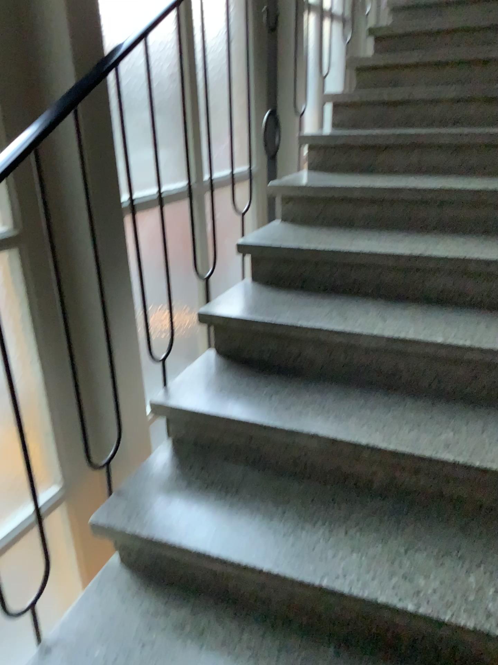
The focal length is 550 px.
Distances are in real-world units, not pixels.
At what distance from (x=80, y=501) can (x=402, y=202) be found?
5.31 ft

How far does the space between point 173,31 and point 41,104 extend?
954mm

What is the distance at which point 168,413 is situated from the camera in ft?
5.09

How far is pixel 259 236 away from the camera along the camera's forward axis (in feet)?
7.03

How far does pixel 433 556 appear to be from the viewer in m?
1.21

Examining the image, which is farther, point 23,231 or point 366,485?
point 23,231

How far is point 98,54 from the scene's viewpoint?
1.51m

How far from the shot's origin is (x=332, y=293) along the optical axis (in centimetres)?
189

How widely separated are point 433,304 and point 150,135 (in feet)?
4.22

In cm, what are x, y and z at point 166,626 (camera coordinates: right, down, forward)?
(-19, 68, 125)

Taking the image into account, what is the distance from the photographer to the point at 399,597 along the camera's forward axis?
3.65ft

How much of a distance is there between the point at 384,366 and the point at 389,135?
1.25 m

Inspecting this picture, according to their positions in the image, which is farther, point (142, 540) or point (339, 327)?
point (339, 327)

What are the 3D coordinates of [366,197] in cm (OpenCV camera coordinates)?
(45, -49, 209)

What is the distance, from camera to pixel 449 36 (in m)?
2.73

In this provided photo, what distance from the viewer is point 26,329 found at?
170cm

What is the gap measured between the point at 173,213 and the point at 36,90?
947 millimetres

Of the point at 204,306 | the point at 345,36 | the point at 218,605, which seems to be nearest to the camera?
the point at 218,605

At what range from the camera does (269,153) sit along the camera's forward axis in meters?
2.85

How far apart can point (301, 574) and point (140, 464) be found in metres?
0.89

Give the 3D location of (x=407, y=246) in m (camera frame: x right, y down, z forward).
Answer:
(0.55, -0.27, 1.89)

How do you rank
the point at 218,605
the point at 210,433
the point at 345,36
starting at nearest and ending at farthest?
the point at 218,605 < the point at 210,433 < the point at 345,36

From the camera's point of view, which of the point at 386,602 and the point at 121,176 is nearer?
the point at 386,602
